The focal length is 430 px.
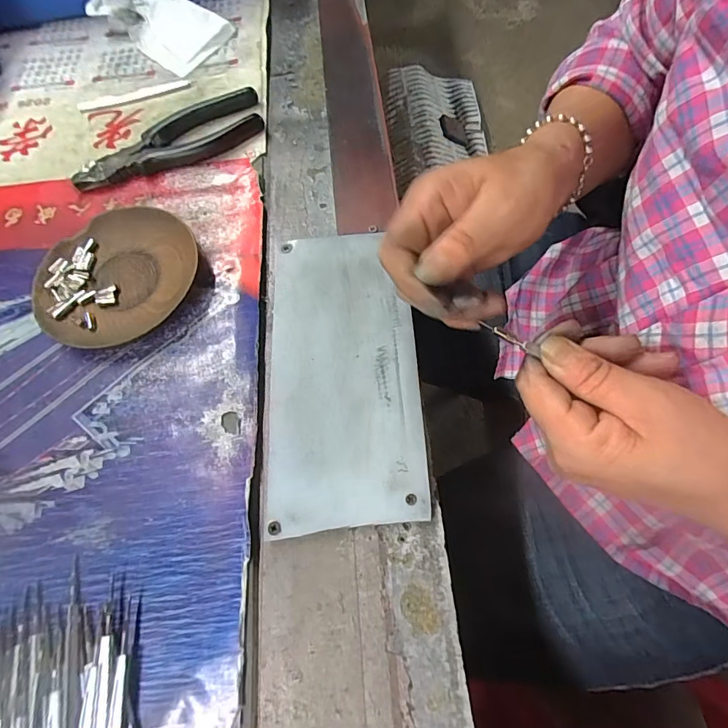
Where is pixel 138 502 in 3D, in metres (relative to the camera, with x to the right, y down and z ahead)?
(-0.134, 0.081, 0.260)

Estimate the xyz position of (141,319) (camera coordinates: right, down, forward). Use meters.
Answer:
(-0.153, -0.031, 0.297)

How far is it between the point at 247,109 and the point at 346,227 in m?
0.155

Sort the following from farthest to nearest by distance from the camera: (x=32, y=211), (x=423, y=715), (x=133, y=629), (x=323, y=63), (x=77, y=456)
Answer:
(x=323, y=63)
(x=32, y=211)
(x=77, y=456)
(x=133, y=629)
(x=423, y=715)

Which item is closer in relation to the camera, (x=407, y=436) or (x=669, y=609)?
(x=407, y=436)

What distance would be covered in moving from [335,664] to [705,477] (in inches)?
7.71

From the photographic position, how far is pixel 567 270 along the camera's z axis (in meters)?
0.372

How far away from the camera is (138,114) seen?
389mm

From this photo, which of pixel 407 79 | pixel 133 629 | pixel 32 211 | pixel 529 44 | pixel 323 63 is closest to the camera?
pixel 133 629

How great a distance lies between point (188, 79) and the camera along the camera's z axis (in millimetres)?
401

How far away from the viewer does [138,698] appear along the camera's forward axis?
22.3 centimetres

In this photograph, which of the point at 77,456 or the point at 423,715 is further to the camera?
the point at 77,456

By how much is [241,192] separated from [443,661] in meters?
0.343

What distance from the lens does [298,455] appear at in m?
0.257

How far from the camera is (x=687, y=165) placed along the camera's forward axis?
0.221 metres

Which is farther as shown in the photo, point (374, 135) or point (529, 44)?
point (529, 44)

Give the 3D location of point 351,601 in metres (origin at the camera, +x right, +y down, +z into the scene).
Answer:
(-0.007, 0.126, 0.233)

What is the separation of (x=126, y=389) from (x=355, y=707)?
0.227 m

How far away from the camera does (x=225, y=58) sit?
16.08 inches

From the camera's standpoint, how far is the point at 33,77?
0.417 meters

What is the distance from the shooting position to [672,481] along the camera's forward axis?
0.611ft

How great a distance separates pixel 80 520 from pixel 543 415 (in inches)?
10.56

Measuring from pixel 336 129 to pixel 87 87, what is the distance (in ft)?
0.833
